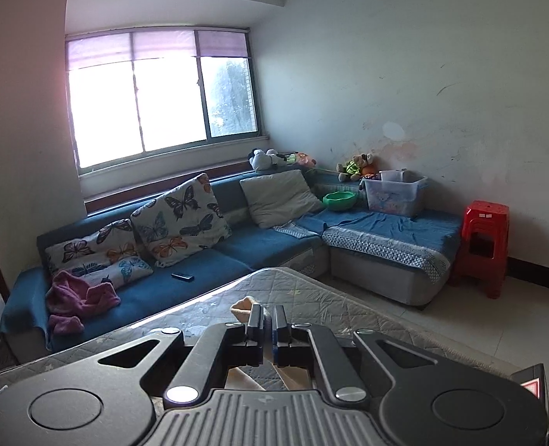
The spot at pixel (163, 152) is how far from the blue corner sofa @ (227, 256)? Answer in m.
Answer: 1.510 m
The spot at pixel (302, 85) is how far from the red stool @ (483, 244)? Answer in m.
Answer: 2.118 m
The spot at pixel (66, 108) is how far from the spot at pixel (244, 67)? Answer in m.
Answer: 2.126 m
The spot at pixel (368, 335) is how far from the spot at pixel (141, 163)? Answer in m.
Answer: 2.690 m
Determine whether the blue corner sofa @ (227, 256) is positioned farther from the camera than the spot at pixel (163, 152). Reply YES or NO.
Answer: NO
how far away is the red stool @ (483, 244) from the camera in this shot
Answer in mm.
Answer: 1463 mm
